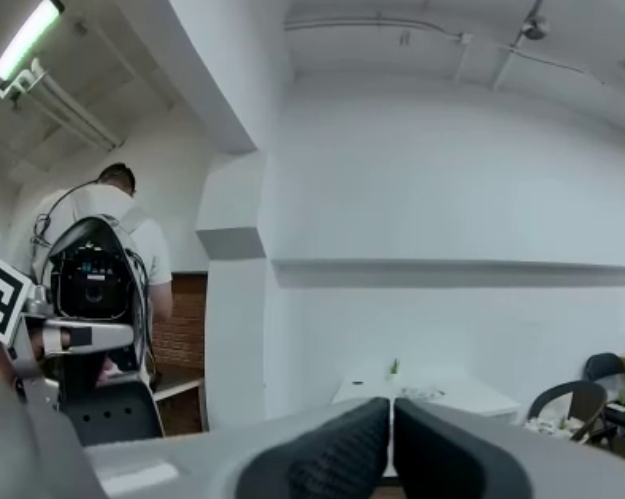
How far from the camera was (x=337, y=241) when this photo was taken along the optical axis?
1.422 meters

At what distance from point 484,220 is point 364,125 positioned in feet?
3.518

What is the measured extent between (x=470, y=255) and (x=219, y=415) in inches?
71.50

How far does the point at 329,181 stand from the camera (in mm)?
1554

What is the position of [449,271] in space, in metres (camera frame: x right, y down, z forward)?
(0.861, 0.129, 1.343)

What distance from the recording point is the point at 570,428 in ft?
1.992

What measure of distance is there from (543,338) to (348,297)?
139.4cm

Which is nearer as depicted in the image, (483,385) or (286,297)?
(483,385)

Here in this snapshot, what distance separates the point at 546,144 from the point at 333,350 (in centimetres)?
226.8

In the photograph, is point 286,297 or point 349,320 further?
point 286,297

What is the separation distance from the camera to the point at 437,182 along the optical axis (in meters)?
1.376

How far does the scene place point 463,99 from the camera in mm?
1535

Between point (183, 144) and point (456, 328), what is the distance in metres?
2.594

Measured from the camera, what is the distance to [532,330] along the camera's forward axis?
1.073 meters

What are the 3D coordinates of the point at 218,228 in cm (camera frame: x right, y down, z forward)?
(-54.8, -12.3, 143.9)

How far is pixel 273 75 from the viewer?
1607 mm

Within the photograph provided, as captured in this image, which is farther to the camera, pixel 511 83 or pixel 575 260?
pixel 511 83

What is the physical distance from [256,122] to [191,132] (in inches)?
38.82

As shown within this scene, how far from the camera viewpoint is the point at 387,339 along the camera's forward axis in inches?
52.66

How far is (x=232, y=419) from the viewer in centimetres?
127.5

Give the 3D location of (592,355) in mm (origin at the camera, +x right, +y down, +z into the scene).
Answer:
(1968, 745, 842)
